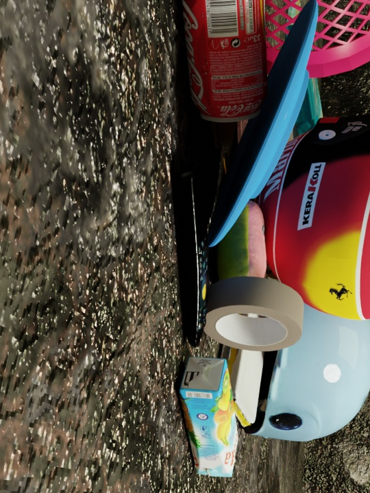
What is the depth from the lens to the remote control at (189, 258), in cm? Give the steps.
Opposite edges: (185, 171), (198, 345)
True size across the view ≈ 14.1 cm
Size in the image = √((198 - 185)² + (345 - 171)²) = 174 px
Focal length ≈ 630 px
Distance = focal length × true size / size in the image = 630 × 14.1 / 174 = 51.1 cm
